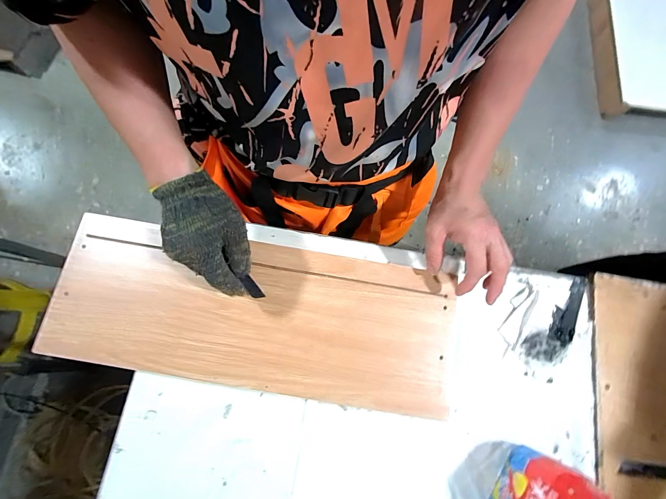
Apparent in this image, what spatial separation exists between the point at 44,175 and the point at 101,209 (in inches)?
13.25

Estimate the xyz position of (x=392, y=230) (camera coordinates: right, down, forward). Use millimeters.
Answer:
(117, -37, 605)

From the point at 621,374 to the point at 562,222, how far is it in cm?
115.7

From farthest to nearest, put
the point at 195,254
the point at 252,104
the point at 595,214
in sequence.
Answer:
1. the point at 595,214
2. the point at 195,254
3. the point at 252,104

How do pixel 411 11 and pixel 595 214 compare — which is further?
pixel 595 214

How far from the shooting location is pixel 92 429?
1031 millimetres

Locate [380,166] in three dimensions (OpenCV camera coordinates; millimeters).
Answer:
(51, -89, 334)

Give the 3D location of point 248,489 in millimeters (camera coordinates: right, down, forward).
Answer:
(-105, 297, 381)

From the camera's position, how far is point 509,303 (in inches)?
17.54

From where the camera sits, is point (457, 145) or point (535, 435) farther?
point (535, 435)

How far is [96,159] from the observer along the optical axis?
1.421 metres

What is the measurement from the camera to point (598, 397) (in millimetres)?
412

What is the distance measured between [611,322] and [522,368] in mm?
148

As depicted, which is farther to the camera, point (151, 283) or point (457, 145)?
point (151, 283)

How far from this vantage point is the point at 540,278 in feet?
1.492

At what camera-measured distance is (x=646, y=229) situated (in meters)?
1.325

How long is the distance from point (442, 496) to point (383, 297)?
25.5 cm

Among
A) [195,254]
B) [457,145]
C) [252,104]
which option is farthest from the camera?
[457,145]

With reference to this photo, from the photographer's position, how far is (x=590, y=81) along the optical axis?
1.490 meters

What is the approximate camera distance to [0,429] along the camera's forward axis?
1.140 metres

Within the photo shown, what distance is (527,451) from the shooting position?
38.5 cm

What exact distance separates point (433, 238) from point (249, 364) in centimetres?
27.3

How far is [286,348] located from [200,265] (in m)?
0.153
